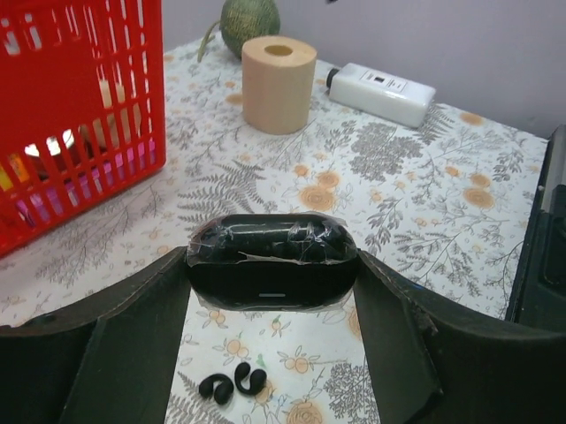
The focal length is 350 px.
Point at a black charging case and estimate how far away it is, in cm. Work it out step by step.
Location: (294, 261)
Opposite edges: (187, 264), (358, 260)
Size in pixels = sqrt((358 - 187)^2 + (264 - 260)^2) = 171 px
Real size ≈ 6.4 cm
Depth = focal length * real size / size in pixels = 350 * 6.4 / 171 = 13.1 cm
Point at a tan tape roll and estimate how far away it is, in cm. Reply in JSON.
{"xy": [278, 64], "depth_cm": 45.6}
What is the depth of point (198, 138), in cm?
51.2
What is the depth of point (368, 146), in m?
0.528
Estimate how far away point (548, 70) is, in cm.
56.3
